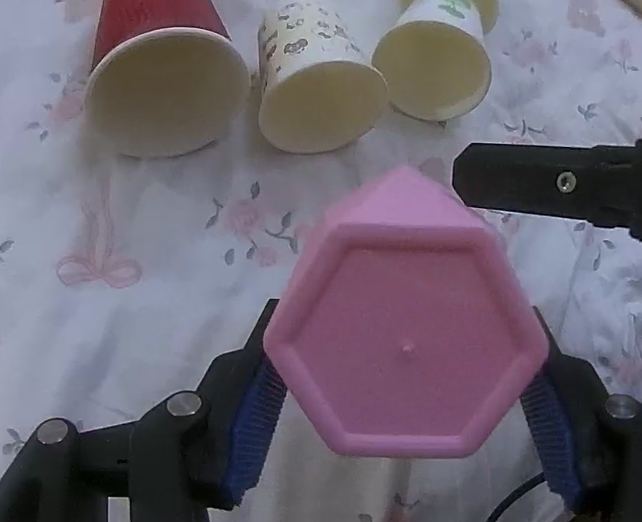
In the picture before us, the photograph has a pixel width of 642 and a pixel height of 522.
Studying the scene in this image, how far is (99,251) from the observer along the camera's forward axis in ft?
0.749

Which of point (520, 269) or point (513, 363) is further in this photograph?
point (520, 269)

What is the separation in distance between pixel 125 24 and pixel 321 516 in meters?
0.240

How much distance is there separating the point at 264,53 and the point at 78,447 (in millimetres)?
220

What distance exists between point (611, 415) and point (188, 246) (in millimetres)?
211

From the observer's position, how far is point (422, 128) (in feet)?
0.926

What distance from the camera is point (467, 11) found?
0.834 ft

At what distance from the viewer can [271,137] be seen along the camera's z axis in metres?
0.248

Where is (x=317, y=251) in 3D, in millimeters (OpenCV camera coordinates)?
(-1, -2, 82)

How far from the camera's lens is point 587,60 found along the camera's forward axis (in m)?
0.320

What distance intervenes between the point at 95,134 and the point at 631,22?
474mm

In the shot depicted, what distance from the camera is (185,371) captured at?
0.215 metres

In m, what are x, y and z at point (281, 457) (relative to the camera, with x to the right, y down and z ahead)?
(-0.021, 0.091, 0.205)

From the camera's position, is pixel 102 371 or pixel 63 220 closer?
pixel 102 371

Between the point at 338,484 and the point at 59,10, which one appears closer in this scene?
the point at 338,484

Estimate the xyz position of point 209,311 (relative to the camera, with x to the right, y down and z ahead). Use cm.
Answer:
(-5.6, 2.5, 23.0)

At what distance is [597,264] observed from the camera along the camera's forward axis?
0.264 metres

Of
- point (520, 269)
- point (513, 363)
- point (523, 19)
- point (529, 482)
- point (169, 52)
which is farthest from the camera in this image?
point (523, 19)

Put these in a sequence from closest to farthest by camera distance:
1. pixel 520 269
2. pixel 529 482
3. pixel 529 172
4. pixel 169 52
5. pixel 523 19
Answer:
1. pixel 529 172
2. pixel 169 52
3. pixel 529 482
4. pixel 520 269
5. pixel 523 19

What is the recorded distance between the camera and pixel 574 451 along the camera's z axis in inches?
2.67

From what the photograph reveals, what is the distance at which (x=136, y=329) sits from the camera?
21.8 centimetres

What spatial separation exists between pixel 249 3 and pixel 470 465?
1.056ft

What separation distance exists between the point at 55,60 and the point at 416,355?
30.0cm
